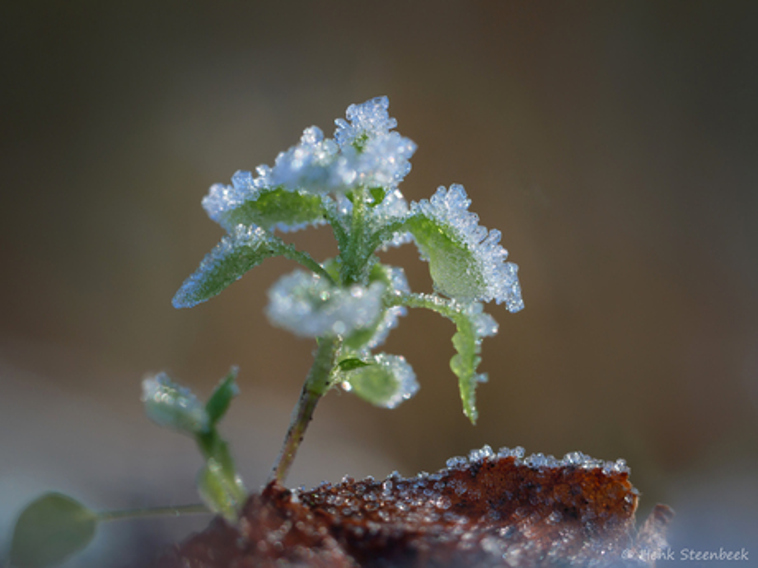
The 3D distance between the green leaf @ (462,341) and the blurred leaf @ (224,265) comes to 2 centimetres.
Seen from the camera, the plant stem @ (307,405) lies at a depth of 6 centimetres.
